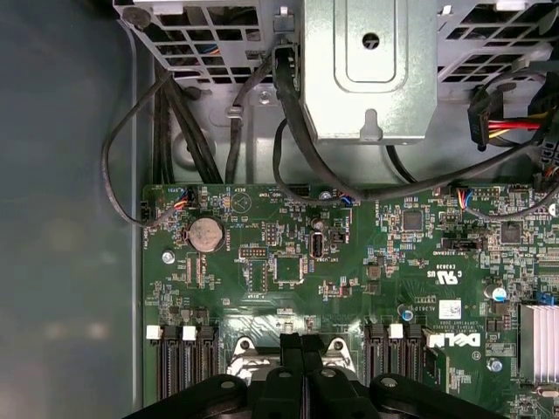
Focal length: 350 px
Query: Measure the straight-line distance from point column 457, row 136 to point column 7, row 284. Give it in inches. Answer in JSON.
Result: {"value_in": 9.4}
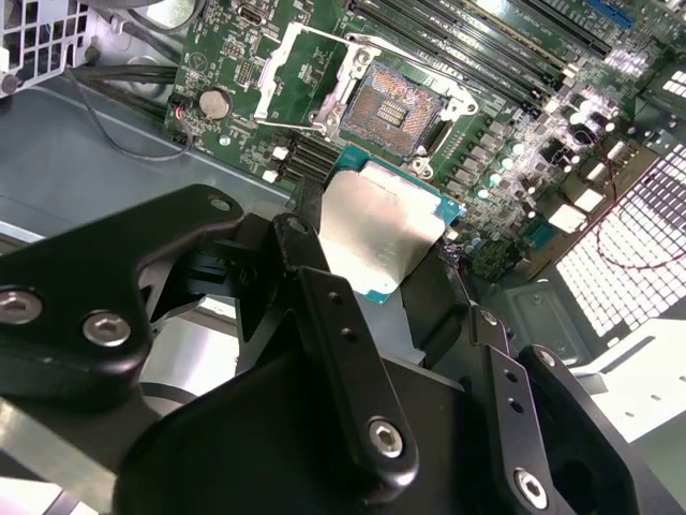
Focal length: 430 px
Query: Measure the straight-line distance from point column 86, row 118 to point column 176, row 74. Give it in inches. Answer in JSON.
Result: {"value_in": 2.7}
